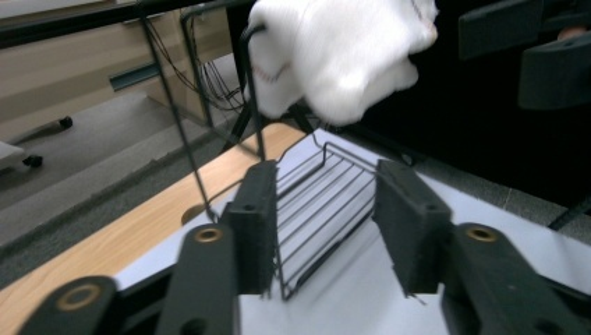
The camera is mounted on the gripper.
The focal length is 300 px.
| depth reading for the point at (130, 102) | 188.2 centimetres. |
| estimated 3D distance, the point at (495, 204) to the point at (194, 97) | 144.8 centimetres. |
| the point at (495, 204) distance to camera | 116.1 centimetres. |
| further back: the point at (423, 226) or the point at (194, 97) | The point at (194, 97). |
